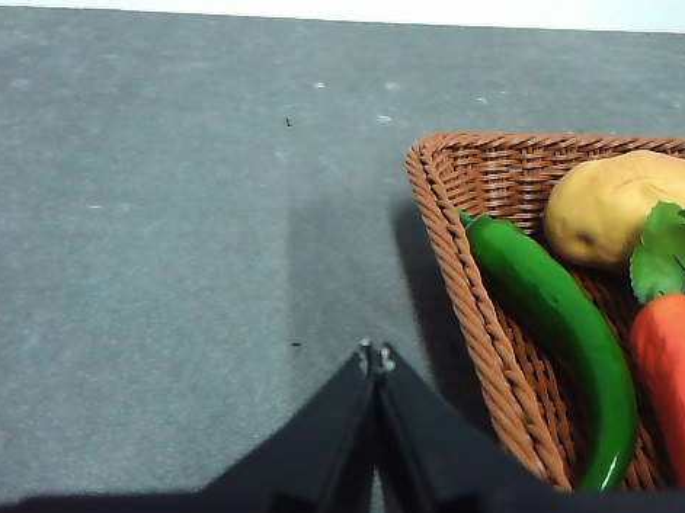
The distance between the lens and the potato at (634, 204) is 305 mm.
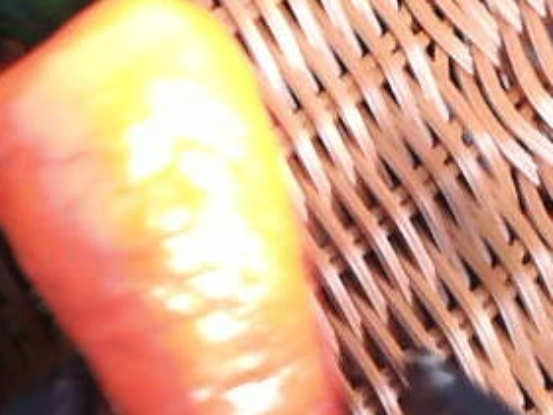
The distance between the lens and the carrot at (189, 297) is 118 mm.
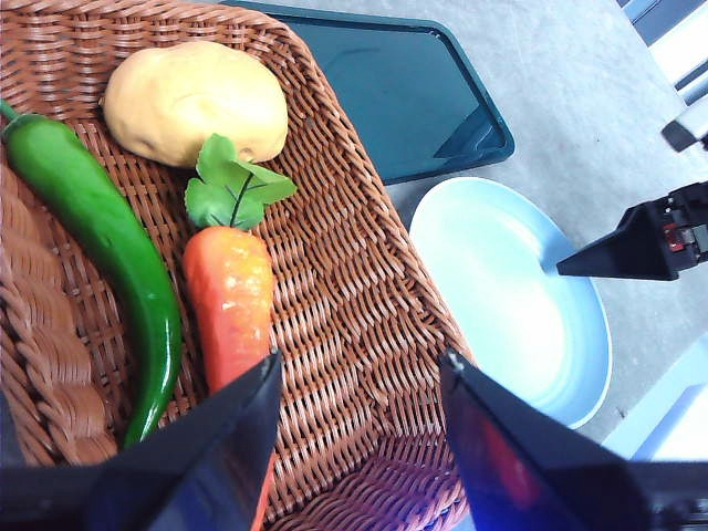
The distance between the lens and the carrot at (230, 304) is 232 mm.
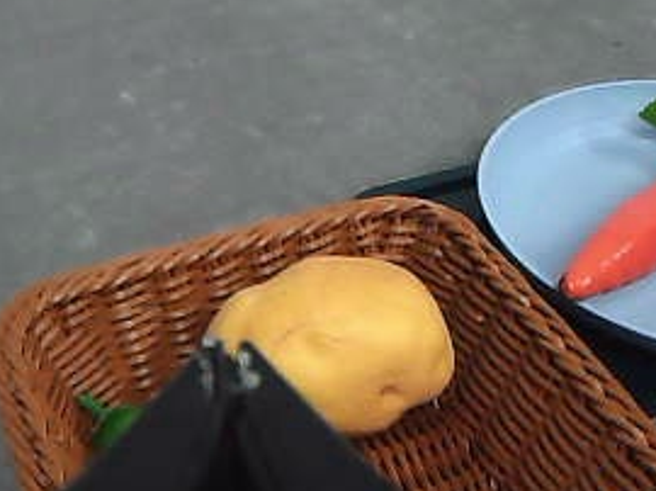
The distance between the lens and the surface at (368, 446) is 425 mm.
